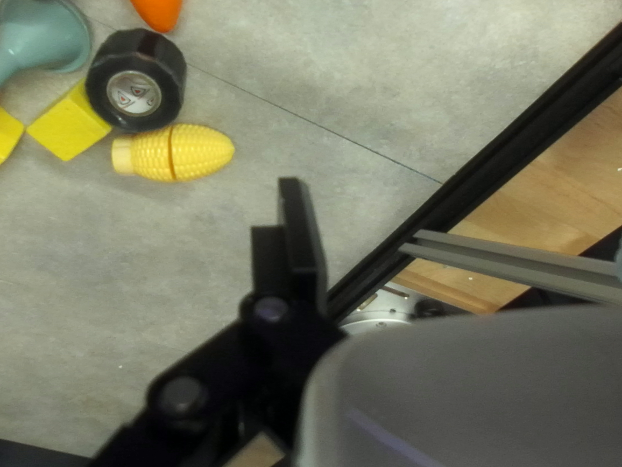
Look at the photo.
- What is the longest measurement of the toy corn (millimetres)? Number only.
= 79
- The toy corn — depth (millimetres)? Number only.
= 362
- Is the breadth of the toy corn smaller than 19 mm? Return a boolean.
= false
